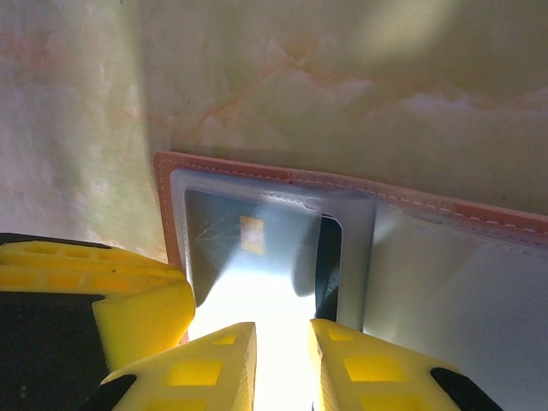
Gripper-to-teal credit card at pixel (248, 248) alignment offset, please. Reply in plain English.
Getting the TCP in line with the teal credit card at pixel (248, 248) takes 0.4 in to the left and 0.5 in up.
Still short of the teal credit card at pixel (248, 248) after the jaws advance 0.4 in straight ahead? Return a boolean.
true
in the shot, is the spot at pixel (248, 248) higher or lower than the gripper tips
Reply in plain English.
In the shot, the spot at pixel (248, 248) appears higher than the gripper tips.
